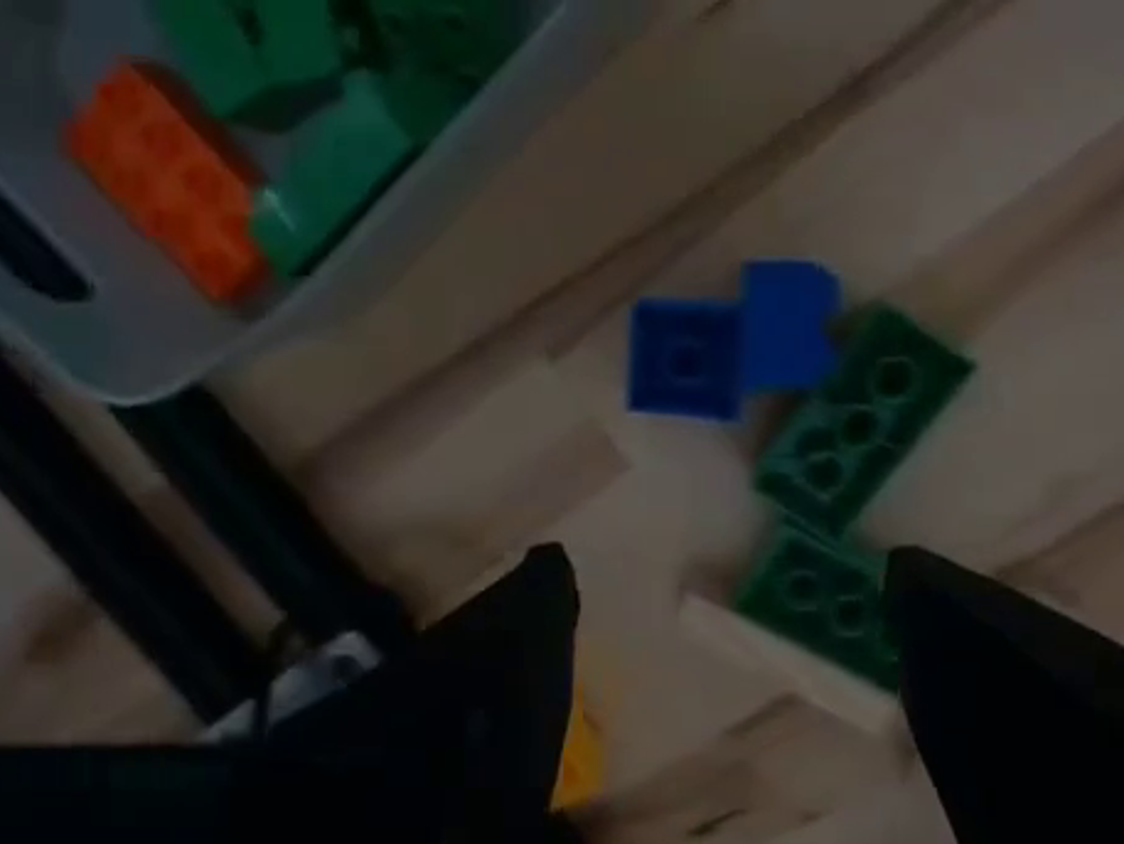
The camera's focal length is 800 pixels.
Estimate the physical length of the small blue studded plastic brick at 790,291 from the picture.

32 mm

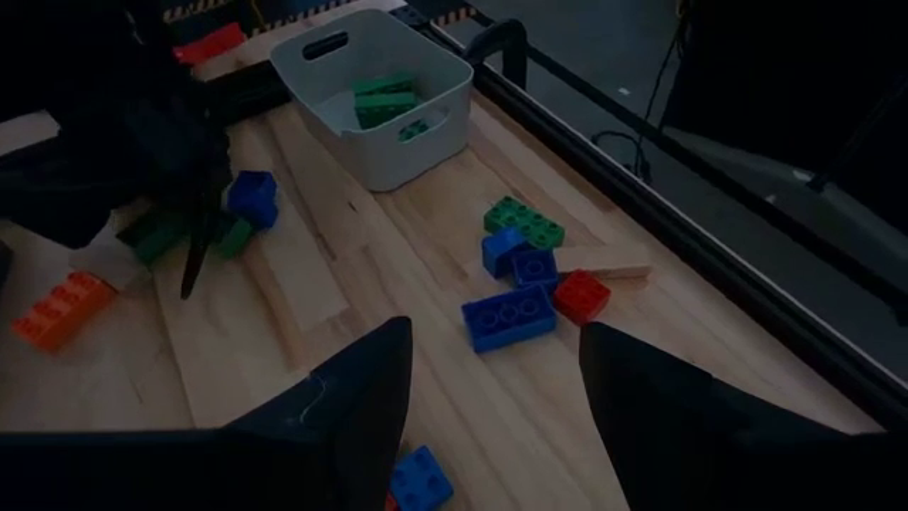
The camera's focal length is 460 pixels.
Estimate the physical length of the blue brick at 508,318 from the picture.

64 mm

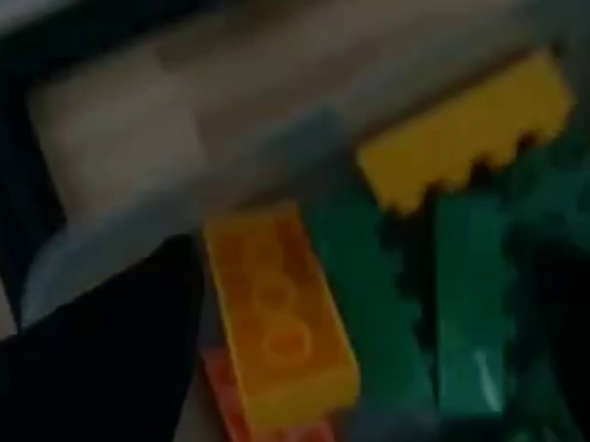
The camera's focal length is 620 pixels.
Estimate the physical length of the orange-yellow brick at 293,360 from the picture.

63 mm

